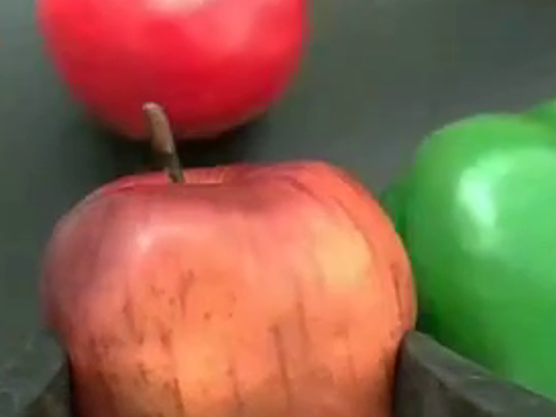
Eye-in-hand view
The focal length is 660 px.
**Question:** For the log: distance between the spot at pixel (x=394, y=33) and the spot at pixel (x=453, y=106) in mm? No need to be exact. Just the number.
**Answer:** 30

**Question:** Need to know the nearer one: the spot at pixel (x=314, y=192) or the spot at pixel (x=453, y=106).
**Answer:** spot at pixel (x=314, y=192)

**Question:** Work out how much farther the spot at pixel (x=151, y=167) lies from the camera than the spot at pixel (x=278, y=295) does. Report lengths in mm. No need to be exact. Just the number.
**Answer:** 106

